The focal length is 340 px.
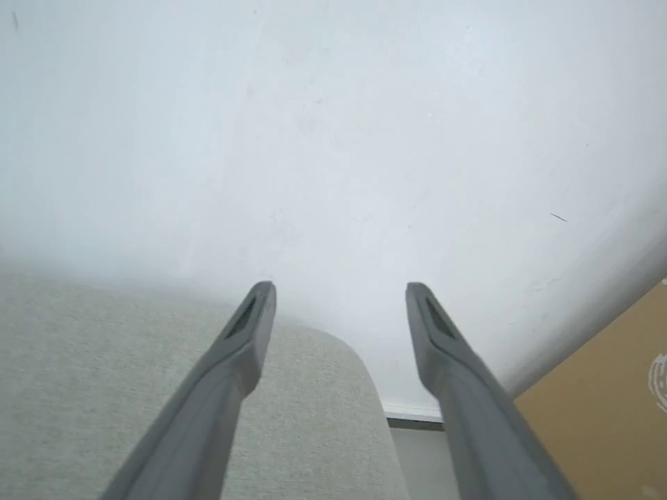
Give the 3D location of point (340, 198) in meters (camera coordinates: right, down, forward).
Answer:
(0.007, -0.062, 0.414)

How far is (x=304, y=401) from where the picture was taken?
33.4 cm

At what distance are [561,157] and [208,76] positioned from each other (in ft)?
1.347

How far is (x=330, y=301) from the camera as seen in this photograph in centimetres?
52.3

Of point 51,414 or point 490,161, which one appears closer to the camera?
point 51,414

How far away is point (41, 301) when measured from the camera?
0.297 meters

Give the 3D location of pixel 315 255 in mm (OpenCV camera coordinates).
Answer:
(-26, 8, 466)

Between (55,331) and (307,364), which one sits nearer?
(55,331)

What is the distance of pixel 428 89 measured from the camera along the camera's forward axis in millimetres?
345

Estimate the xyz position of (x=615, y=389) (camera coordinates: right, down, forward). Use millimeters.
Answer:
(444, 220, 515)

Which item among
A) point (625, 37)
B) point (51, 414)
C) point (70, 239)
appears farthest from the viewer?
point (70, 239)

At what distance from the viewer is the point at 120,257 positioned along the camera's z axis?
0.433m

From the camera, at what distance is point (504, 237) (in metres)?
0.483

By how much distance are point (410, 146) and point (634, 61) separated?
0.255 m

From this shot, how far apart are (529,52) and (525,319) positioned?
458 millimetres

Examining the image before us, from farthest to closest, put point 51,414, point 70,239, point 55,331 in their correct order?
point 70,239 > point 55,331 > point 51,414

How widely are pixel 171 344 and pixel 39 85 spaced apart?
0.267 metres

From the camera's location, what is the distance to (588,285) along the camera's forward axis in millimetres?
575

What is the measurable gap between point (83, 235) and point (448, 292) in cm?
50.6

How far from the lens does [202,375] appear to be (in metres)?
0.077

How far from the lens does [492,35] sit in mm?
318

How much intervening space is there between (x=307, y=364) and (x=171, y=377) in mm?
138
